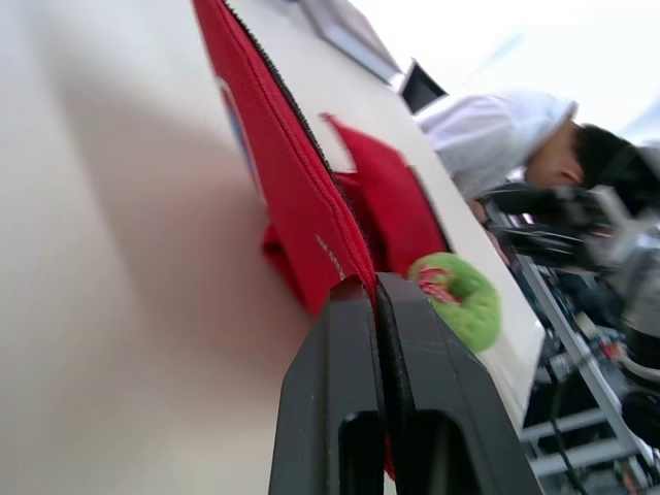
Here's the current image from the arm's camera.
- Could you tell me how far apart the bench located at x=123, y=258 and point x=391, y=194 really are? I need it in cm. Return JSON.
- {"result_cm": 16.6}
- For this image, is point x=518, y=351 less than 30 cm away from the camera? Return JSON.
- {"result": false}
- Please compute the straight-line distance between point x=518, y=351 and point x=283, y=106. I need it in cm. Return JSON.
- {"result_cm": 53.4}
